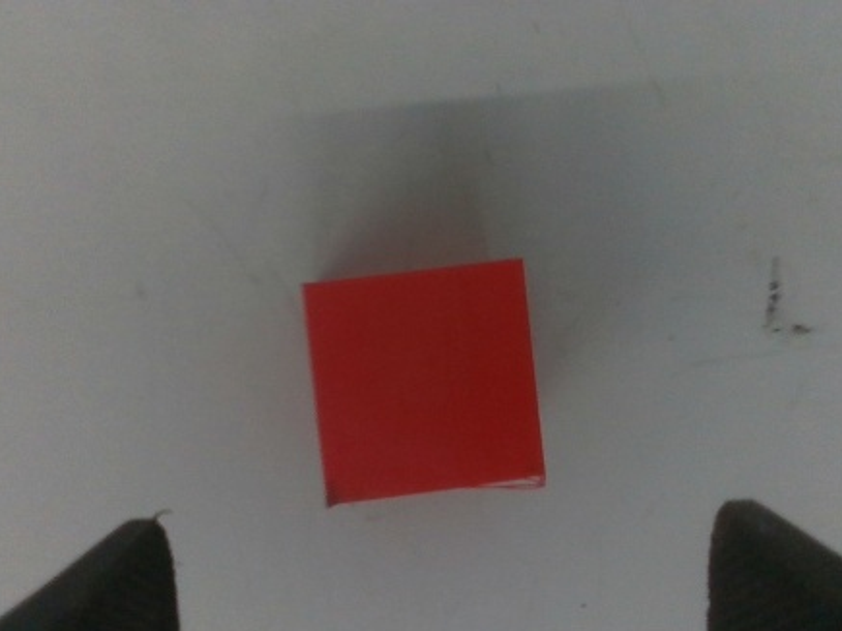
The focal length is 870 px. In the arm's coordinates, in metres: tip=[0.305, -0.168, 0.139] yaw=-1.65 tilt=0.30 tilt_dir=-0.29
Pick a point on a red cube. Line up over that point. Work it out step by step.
Red cube: pixel (421, 380)
Going straight down, the gripper lands at: (421, 456)
Offset right in the image: about 0.001 m
Offset up in the image: about 0.017 m
Image right, in the arm's axes = (cos(yaw), sin(yaw)) = (cos(-1.65), sin(-1.65)) = (-0.079, -0.997)
Image up, in the arm's axes = (-sin(yaw), cos(yaw)) = (0.997, -0.079)
Move = offset right * image right + offset up * image up = 0.001 * (-0.079, -0.997) + 0.017 * (0.997, -0.079) = (0.017, -0.002) m
Goal = tip + move = (0.305, -0.168) + (0.017, -0.002) = (0.322, -0.170) m
Length of the move = sqrt(0.017^2 + (-0.002)^2) = 0.017 m
Lined up before the move (within 0.02 m)? 0.017 < 0.02, so yes
